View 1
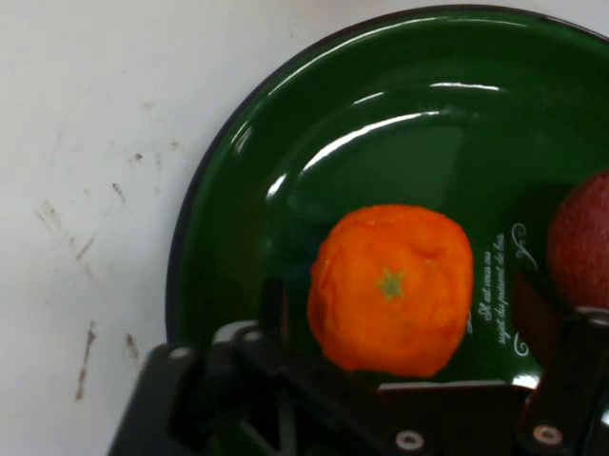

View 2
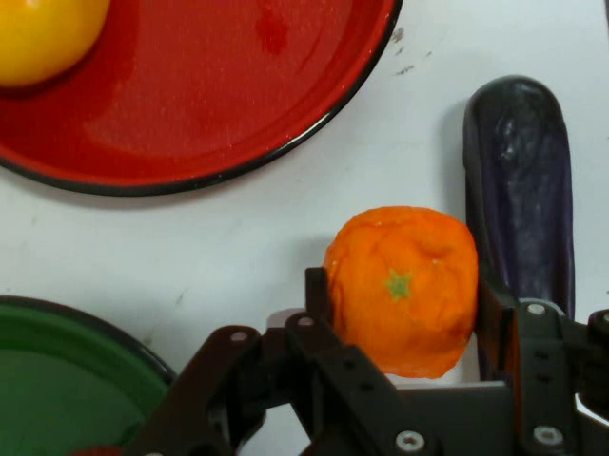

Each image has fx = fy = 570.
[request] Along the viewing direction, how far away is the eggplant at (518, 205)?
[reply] Approx. 0.244 m
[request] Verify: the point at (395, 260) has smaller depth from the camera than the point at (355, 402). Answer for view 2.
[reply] No
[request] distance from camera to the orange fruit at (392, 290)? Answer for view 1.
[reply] Approx. 0.174 m
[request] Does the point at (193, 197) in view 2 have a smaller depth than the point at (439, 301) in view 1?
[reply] No
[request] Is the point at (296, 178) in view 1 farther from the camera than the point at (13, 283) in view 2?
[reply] No
